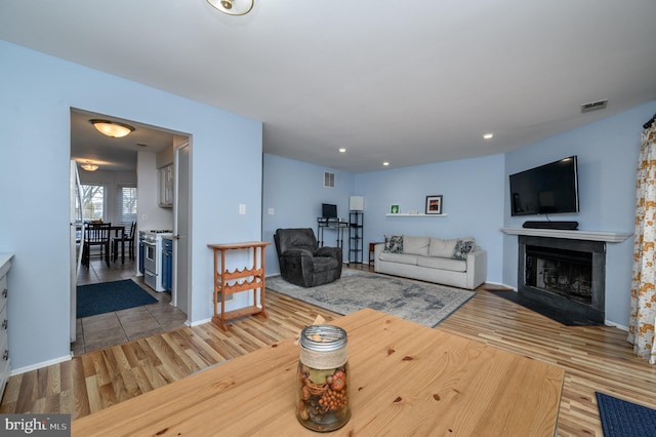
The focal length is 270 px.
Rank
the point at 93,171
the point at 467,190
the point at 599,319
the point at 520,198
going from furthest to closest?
1. the point at 93,171
2. the point at 467,190
3. the point at 520,198
4. the point at 599,319

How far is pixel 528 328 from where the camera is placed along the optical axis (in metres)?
2.94

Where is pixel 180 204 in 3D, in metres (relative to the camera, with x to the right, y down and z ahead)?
(-1.75, -0.16, 3.21)

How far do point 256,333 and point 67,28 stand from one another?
109 inches

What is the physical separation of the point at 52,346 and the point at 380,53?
3.37 m

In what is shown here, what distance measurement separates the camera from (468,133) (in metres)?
3.76

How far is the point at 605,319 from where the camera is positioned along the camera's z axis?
3.11 m

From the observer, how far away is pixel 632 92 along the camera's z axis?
252 cm

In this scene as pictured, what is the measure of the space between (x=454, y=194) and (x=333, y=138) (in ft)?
9.64

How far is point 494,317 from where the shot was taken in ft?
10.7

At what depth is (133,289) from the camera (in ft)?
13.5

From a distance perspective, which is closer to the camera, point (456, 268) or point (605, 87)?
point (605, 87)

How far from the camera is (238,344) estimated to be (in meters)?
2.50

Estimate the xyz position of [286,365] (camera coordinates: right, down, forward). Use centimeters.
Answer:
(-14, 50, 92)

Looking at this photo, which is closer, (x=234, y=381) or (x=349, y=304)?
(x=234, y=381)

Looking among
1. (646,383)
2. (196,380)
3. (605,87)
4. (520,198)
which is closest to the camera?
(196,380)

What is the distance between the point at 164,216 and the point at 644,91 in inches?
267

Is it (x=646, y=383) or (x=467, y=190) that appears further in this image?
(x=467, y=190)

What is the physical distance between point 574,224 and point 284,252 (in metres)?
4.19

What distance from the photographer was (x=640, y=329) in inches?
94.7

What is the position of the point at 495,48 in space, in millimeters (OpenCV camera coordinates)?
(1180, -1195, 1896)

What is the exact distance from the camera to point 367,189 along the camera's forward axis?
23.1 feet

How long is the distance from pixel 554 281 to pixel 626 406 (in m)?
2.59
